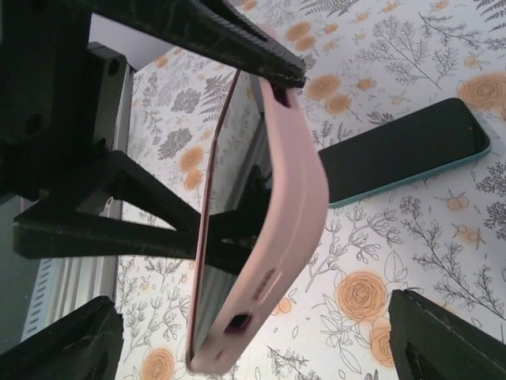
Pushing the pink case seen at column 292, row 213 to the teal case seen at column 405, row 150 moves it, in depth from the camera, farther
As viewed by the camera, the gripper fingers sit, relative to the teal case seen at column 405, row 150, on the left.
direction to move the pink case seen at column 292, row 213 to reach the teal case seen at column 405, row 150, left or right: right
